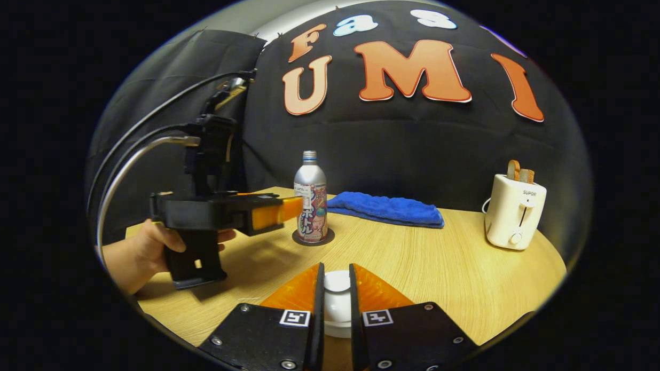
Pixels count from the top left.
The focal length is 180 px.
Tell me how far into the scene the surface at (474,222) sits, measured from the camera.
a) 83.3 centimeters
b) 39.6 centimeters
b
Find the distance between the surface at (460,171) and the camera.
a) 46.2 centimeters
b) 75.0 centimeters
a
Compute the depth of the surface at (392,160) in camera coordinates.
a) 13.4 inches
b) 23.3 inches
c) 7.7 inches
b
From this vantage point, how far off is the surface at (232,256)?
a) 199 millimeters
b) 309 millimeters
b
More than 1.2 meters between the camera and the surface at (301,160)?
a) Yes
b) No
b
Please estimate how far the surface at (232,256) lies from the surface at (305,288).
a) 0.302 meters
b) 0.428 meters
a
